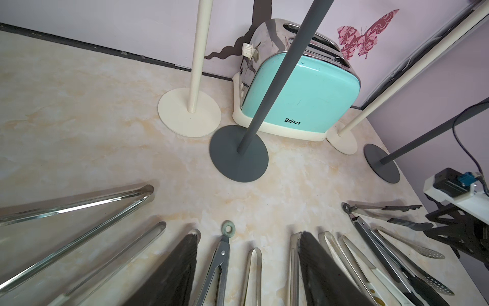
- In the approach direction, what's the distance between the fingertips and the mint-green toaster?
- ~30.4 centimeters.
- what's the side-to-side gap from the fingers to the mint-green toaster
- Right by 15.2 centimeters.
- wrist camera vertical offset from the gripper's centerline to the mint-green toaster
- Up by 1.7 centimeters.
